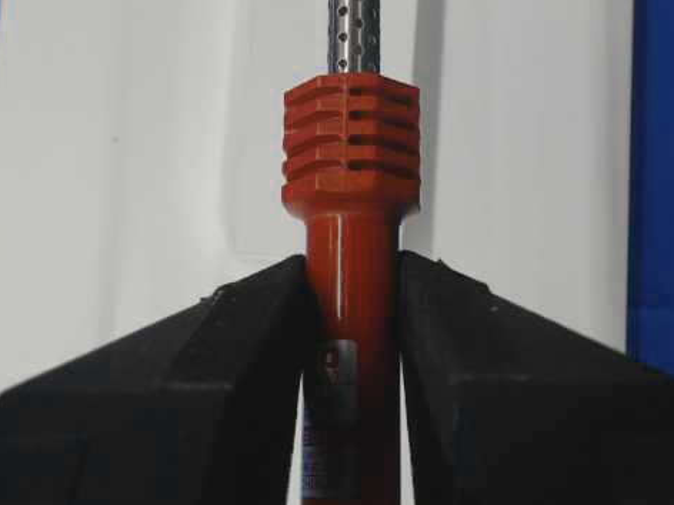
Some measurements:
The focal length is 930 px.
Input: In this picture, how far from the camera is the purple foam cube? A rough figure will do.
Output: This photo doesn't show any purple foam cube.
